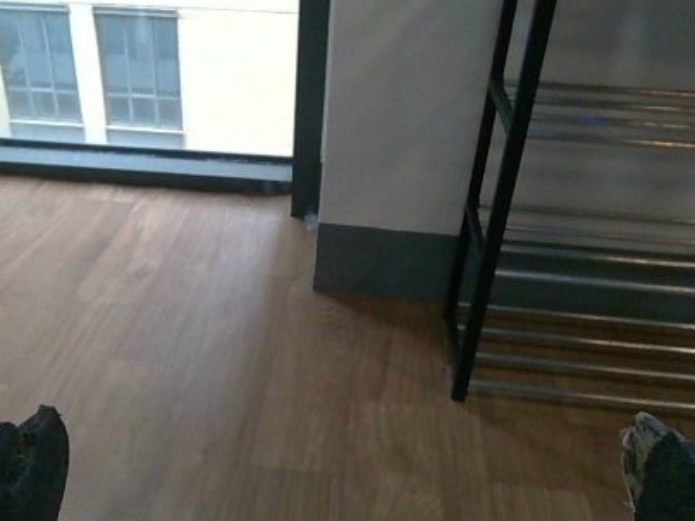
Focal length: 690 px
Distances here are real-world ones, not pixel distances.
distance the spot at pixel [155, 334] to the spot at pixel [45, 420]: 0.903 metres
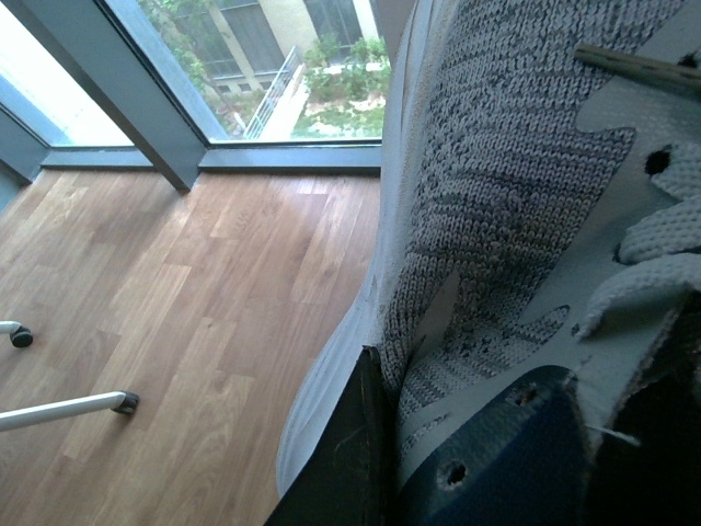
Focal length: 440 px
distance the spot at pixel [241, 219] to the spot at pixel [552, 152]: 1.171 metres
